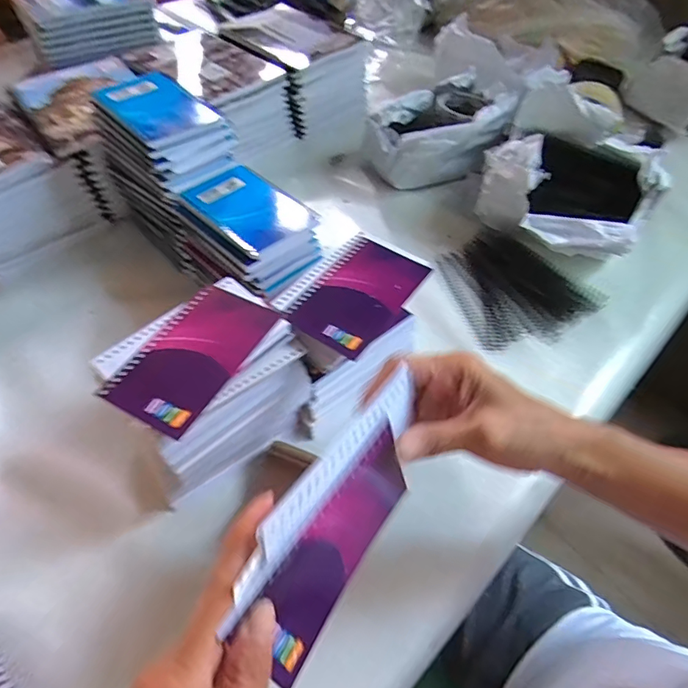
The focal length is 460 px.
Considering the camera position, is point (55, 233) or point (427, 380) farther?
point (55, 233)

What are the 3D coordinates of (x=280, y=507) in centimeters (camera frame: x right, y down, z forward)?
(-2.8, 7.3, 20.6)

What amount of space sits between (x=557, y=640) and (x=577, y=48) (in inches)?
39.21

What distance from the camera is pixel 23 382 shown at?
476 millimetres

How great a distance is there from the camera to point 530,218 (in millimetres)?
572

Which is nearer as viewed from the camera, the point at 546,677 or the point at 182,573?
the point at 182,573

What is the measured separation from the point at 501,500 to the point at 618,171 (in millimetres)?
446

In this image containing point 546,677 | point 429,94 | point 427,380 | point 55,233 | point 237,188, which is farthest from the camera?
point 429,94

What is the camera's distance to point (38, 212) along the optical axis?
0.55 meters

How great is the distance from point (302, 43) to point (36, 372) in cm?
61.5

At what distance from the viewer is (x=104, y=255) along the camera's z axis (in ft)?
1.97

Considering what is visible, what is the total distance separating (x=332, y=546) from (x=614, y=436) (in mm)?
199

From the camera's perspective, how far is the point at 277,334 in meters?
0.37

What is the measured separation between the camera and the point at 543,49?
0.85 metres

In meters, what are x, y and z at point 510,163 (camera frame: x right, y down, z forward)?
(0.200, -0.217, 0.560)

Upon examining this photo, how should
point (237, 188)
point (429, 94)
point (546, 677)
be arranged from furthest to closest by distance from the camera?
point (429, 94) → point (237, 188) → point (546, 677)

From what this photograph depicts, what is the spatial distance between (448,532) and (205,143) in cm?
44.9

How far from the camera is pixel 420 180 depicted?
676 mm

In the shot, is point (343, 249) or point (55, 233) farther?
point (55, 233)

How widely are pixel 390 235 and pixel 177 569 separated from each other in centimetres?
47.5

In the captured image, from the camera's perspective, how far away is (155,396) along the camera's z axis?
334mm

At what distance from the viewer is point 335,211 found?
66.9 cm

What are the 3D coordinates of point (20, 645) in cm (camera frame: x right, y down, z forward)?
(-23.1, 21.4, 33.1)
